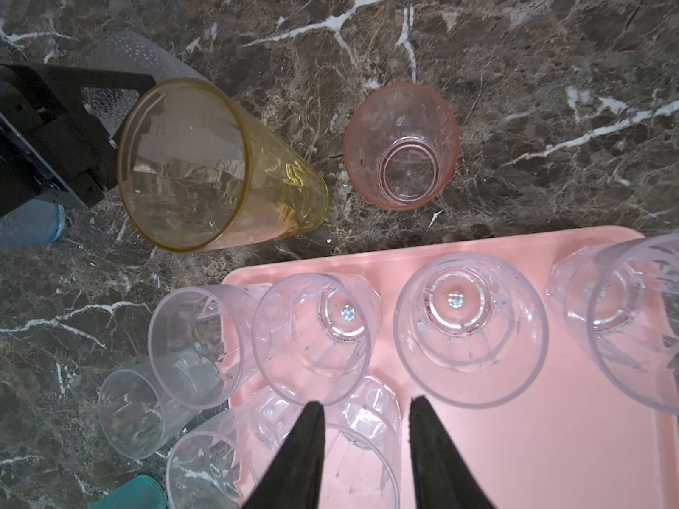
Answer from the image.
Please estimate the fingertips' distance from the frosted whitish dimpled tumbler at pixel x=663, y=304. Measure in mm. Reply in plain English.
The straight-line distance between the gripper tips and the frosted whitish dimpled tumbler at pixel x=663, y=304 is 241 millimeters.

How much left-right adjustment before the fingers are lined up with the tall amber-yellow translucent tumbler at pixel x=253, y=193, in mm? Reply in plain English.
Compared with the fingertips, the tall amber-yellow translucent tumbler at pixel x=253, y=193 sits off to the side by 56 millimeters left.

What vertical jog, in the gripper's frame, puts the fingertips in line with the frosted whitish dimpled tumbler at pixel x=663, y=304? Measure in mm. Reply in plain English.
The gripper's vertical error to the frosted whitish dimpled tumbler at pixel x=663, y=304, expressed in its own frame, is 36 millimeters down.

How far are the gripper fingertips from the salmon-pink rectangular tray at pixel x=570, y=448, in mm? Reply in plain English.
From the fingertips, the distance to the salmon-pink rectangular tray comes to 238 millimeters.

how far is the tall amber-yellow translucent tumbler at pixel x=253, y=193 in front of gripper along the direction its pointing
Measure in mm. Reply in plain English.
Looking down the gripper's axis, the fingertips are behind the tall amber-yellow translucent tumbler at pixel x=253, y=193 by 81 millimeters.

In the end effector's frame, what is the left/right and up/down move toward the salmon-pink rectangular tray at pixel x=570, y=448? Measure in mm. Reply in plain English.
Aligning the claw with the salmon-pink rectangular tray at pixel x=570, y=448 in the end effector's frame takes 167 millimeters right and 151 millimeters down.

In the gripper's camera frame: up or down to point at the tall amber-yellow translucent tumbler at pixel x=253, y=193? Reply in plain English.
Judging by the wrist camera, the tool tip reaches alignment with the tall amber-yellow translucent tumbler at pixel x=253, y=193 by moving up.

